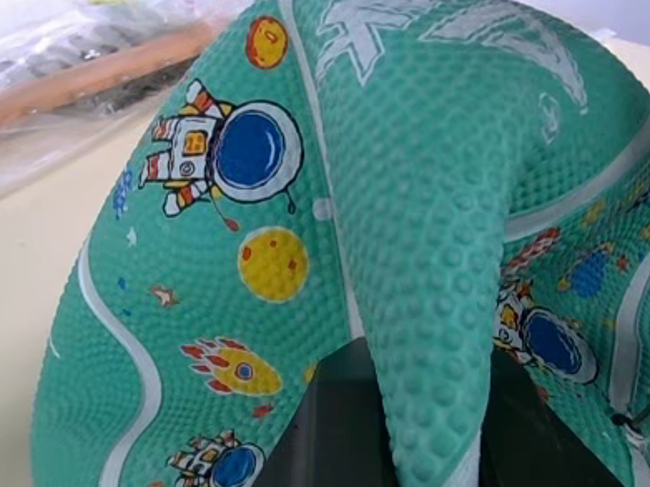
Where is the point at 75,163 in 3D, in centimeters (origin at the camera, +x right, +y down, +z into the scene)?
(-14.6, -4.6, 38.8)

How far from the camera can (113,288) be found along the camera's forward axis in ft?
0.390

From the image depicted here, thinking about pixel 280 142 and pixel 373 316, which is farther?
pixel 280 142

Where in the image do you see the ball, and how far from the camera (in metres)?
(378, 208), 0.073 metres

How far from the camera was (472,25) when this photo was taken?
92mm

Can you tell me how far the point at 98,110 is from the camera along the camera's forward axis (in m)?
0.434

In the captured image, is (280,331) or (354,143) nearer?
(354,143)

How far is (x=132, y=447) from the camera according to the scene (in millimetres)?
111

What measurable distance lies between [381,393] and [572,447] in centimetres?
2.0

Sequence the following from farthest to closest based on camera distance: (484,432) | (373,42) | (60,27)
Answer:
(60,27), (373,42), (484,432)

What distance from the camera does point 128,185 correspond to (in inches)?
4.74

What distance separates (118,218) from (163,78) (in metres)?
0.364

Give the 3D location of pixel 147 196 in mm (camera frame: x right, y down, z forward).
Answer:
(-31, -8, 116)

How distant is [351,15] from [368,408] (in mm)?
60

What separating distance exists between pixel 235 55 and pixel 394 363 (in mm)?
66

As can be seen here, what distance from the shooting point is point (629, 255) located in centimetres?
13.0

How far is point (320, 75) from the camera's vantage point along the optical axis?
0.095 metres

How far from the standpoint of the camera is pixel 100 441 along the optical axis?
0.376 feet
